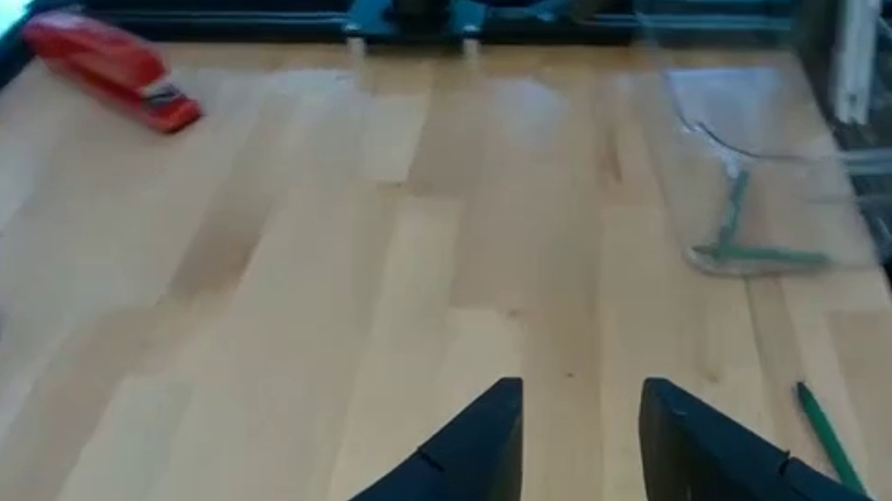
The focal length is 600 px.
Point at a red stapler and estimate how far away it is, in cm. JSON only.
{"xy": [87, 50], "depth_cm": 47.8}
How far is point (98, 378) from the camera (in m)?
0.35
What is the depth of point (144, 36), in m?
0.58
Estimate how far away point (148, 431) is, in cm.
33.1
